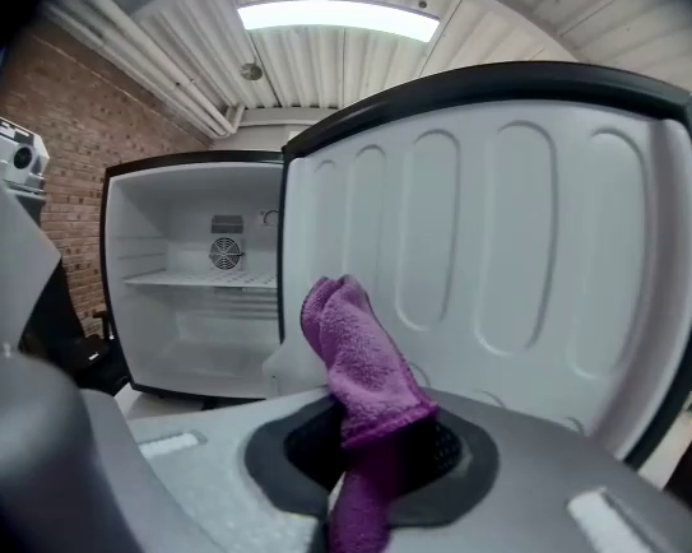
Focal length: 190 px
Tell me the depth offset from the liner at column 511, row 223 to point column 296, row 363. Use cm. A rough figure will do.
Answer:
13 centimeters
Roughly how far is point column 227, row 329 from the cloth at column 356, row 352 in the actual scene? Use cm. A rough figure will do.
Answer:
53 centimeters
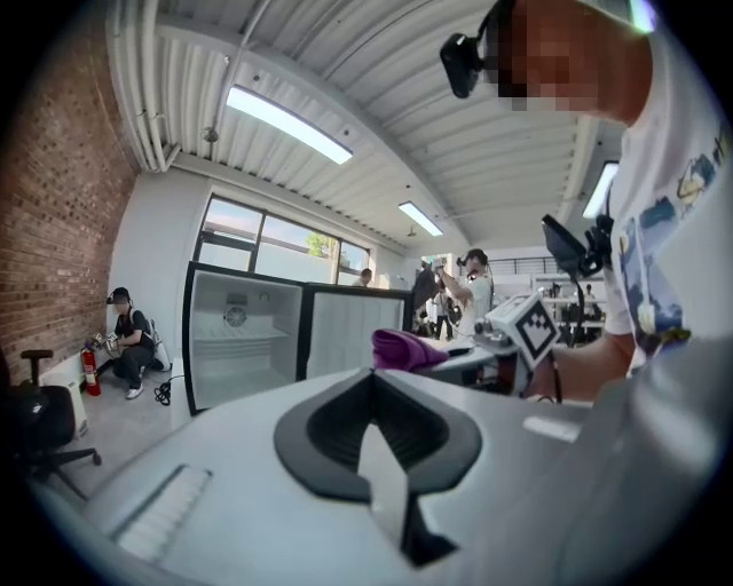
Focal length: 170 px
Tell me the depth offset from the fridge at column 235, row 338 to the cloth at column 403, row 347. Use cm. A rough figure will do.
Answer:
-24 centimeters
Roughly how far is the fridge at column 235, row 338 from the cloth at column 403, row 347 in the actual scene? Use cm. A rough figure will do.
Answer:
50 centimeters
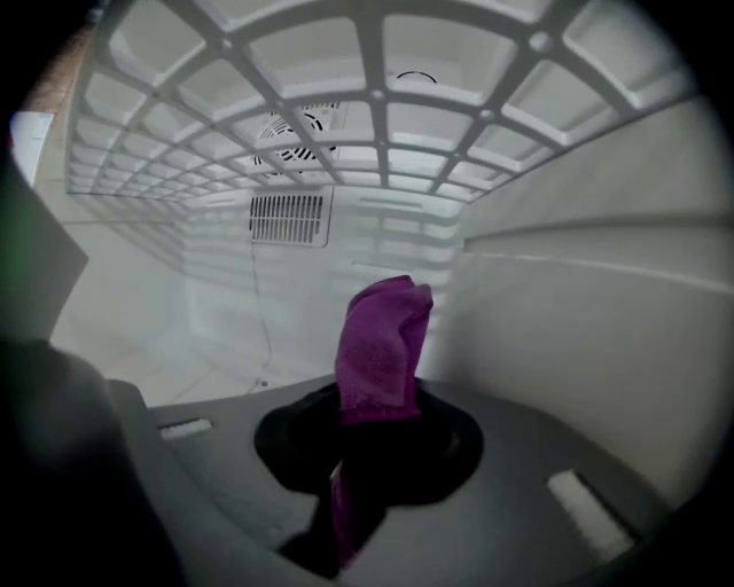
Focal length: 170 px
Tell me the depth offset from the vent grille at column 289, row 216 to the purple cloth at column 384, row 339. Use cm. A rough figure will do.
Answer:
-7 centimeters
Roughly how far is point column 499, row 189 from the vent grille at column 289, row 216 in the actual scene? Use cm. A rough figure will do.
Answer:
17 centimeters
